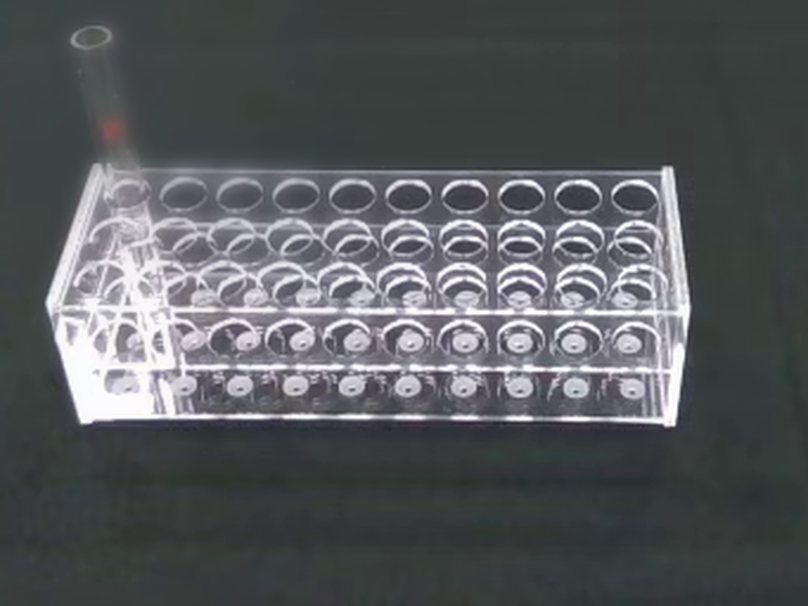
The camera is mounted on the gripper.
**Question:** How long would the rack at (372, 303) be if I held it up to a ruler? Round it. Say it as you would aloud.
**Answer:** twenty-five centimetres

